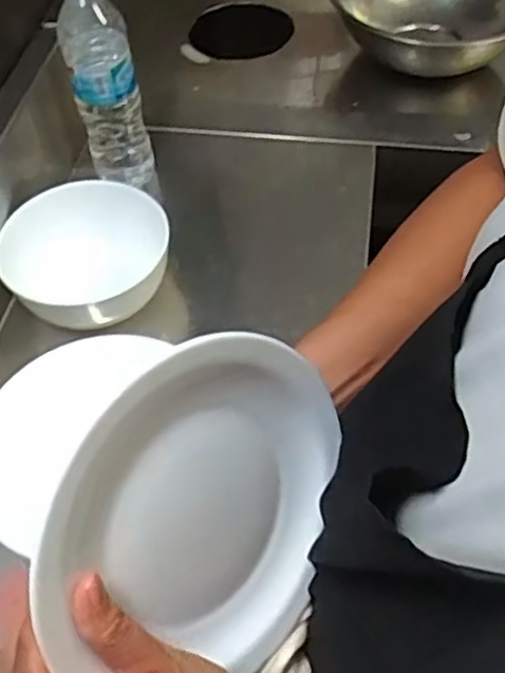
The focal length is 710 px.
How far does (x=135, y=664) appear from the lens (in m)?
0.317

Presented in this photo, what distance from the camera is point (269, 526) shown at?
15.71 inches

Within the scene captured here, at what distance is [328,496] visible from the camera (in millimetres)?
401

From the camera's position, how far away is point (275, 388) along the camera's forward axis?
1.236 feet

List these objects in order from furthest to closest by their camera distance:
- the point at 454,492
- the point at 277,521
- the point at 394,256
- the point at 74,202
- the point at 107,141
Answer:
the point at 107,141
the point at 74,202
the point at 394,256
the point at 277,521
the point at 454,492

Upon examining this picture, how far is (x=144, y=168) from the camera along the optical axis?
0.940m

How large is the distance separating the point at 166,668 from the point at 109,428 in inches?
4.52

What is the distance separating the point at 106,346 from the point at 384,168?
1.772 feet

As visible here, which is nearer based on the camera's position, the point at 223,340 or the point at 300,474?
the point at 223,340

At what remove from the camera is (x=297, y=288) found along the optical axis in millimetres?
839

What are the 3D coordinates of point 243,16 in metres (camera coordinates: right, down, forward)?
(-0.016, -0.590, 1.291)

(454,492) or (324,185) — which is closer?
(454,492)

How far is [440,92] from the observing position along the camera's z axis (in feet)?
3.642

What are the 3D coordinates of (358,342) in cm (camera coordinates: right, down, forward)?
(7.0, 0.4, 46.2)

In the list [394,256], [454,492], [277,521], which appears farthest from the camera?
[394,256]

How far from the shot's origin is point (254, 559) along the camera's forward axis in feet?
1.295

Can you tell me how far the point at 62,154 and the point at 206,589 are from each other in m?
0.759

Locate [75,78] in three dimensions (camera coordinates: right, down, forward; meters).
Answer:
(-0.203, -0.296, 0.811)

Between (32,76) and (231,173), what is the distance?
0.282 meters

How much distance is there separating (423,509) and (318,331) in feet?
0.576

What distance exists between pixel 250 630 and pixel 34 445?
0.235 m

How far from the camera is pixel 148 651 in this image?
1.057 feet

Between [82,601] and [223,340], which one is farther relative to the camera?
[223,340]
